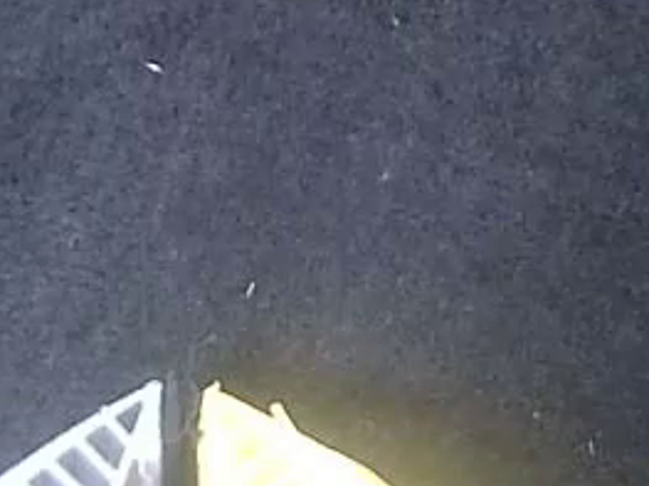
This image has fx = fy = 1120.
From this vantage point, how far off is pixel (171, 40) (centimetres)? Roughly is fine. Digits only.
13

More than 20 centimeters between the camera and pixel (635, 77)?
nope

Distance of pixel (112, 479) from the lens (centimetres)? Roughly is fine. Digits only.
11

